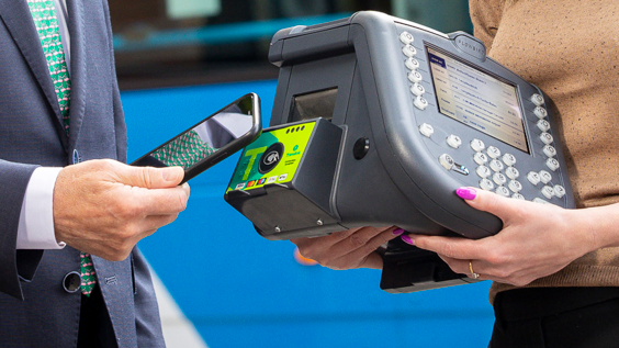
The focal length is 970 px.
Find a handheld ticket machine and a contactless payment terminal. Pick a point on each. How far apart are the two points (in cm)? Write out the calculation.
Handheld ticket machine: at (396, 141), depth ≈ 96.5 cm
Contactless payment terminal: at (272, 157), depth ≈ 101.9 cm
Gap in the image plane ≈ 12.6 cm
Depth gap = 101.9 - 96.5 = 5.4 cm
Distance = √(gap in the image plane² + depth gap²) = √(12.6² + 5.4²) = 13.7 cm
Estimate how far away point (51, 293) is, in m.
1.09
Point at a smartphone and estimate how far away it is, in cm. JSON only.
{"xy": [210, 138], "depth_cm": 100.8}
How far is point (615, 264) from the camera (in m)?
1.03
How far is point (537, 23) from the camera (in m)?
1.14
